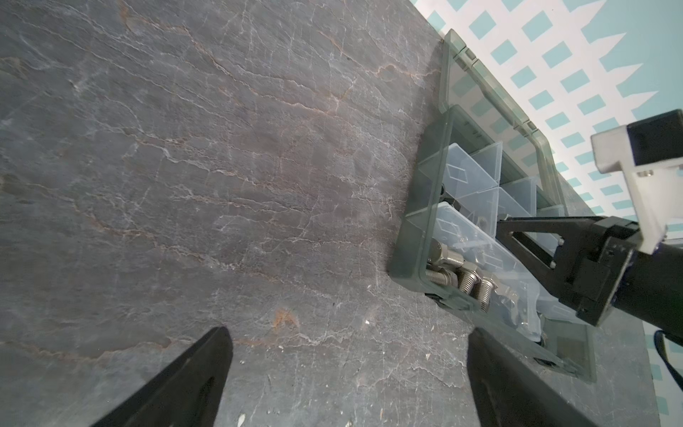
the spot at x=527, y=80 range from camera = 17 inches
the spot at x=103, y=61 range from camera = 6 inches
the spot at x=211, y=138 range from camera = 7 inches
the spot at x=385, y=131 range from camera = 11 inches
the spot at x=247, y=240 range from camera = 7 inches
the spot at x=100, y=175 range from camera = 6 inches
